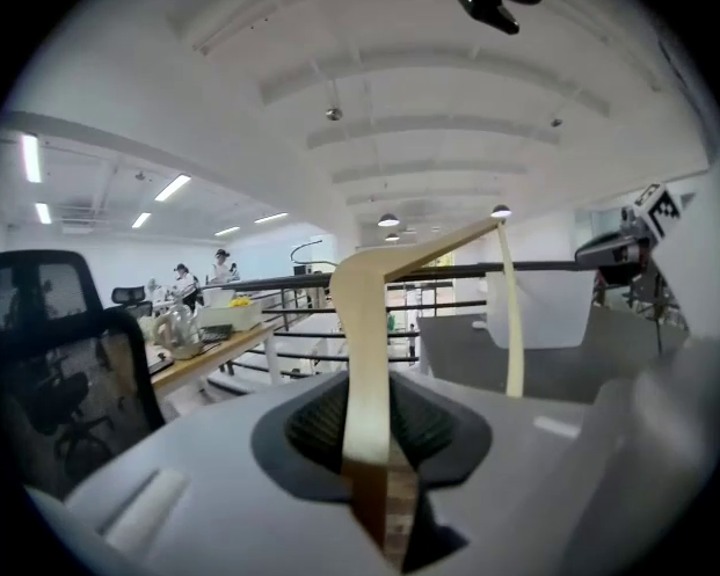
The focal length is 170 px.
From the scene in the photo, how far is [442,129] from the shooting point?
8.362 ft

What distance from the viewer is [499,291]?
46.7 centimetres

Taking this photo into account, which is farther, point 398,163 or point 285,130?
point 398,163

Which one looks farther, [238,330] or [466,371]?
[238,330]

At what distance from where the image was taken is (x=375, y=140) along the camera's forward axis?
10.077 feet

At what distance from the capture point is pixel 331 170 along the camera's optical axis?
4.102 m

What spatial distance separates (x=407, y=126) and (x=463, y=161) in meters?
1.985

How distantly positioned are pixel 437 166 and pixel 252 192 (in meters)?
4.503

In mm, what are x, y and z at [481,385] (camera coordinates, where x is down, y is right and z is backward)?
(232, 284, -330)

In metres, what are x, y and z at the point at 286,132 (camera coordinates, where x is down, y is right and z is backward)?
(-2.841, -1.365, -2.435)

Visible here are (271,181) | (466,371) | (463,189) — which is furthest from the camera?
(463,189)

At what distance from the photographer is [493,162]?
3.326 metres

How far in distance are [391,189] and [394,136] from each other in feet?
7.592

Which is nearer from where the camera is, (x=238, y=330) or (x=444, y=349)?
(x=444, y=349)

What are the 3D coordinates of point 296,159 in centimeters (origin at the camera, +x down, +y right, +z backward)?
(-253.5, -127.7, -288.1)

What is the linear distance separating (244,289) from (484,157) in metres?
5.610

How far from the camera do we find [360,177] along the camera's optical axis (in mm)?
4508

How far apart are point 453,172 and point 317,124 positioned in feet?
12.543

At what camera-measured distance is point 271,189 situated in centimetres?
233.4

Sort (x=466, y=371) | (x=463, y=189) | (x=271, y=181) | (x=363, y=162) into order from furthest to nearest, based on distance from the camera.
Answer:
(x=463, y=189) > (x=363, y=162) > (x=271, y=181) > (x=466, y=371)

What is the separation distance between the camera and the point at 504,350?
44.5 centimetres

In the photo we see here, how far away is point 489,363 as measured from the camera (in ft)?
1.338

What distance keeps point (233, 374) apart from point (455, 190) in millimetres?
7083
